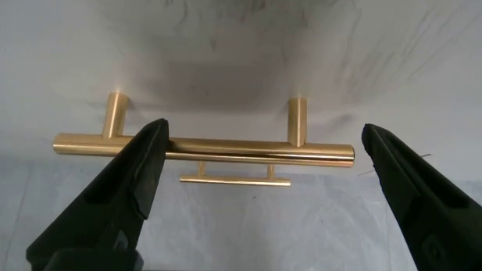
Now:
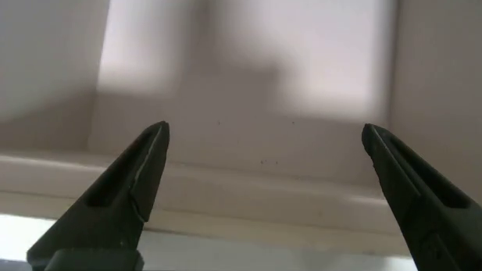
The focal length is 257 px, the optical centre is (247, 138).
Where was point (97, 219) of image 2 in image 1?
on the gripper
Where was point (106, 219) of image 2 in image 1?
on the gripper
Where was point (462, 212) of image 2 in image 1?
on the gripper
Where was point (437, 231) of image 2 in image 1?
on the gripper
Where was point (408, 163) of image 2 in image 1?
on the gripper
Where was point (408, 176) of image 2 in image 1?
on the gripper
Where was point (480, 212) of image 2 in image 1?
on the gripper
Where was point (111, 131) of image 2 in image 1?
out of view
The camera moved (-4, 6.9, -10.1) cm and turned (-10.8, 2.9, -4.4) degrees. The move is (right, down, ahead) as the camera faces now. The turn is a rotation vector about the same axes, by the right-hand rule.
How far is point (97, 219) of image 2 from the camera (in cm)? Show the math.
Match in image 1: it moves with the camera, so can't triangulate
Estimated depth ≈ 7.5 cm
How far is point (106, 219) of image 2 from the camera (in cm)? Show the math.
Match in image 1: it moves with the camera, so can't triangulate
Estimated depth ≈ 7.5 cm
